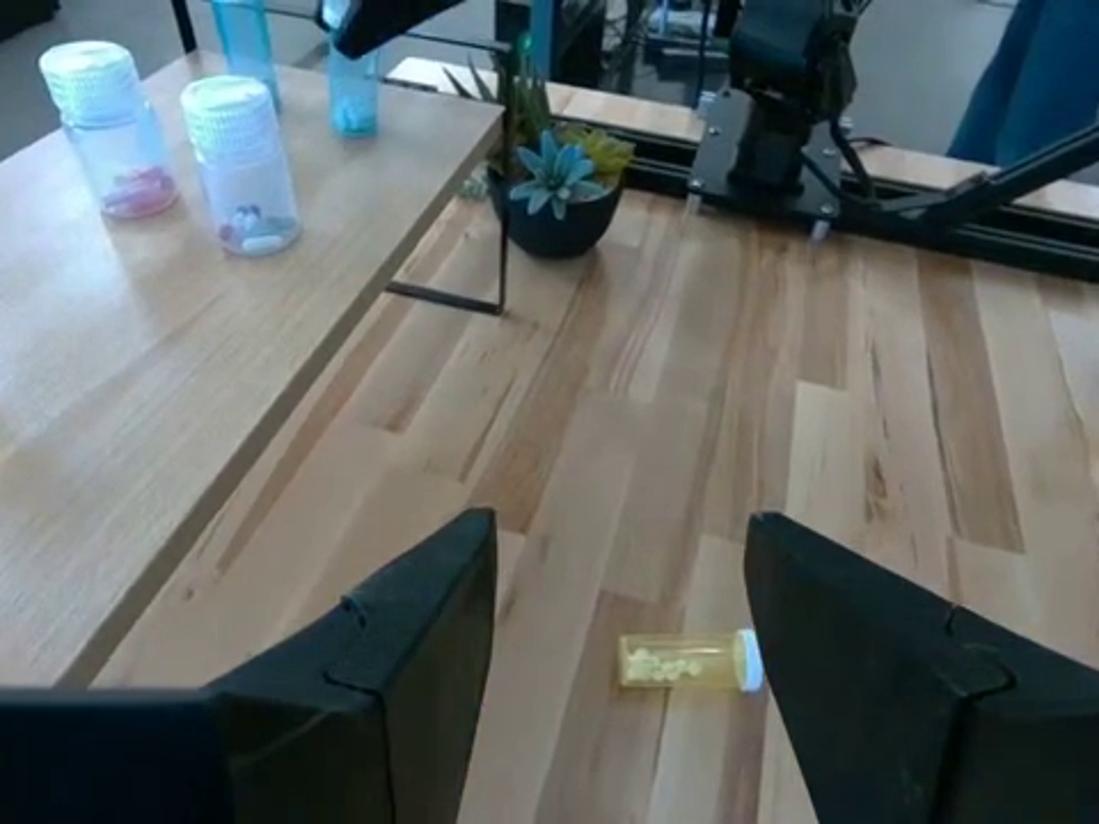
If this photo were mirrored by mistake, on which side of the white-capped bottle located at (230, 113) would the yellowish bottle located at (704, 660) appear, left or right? left
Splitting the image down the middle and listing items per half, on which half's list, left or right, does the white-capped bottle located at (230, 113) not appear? right
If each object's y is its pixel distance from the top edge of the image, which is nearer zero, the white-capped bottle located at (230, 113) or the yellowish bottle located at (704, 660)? the white-capped bottle
